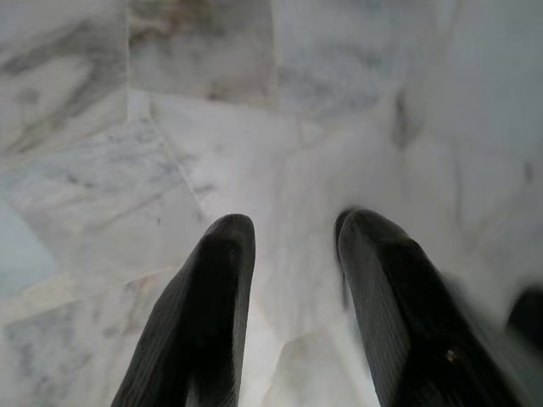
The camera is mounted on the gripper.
Prompt: Please compute the straight-line distance between the surface at (204, 242) and the surface at (94, 316). In centimetres, please.
Response: About 69.3 centimeters, straight-line.

Prompt: Quick one: the surface at (204, 242) nearer the lens than the surface at (325, 333)?
Response: Yes.

Prompt: Estimate the camera's range to the surface at (94, 316). In centimetres, please.
Response: Around 65.1 centimeters.

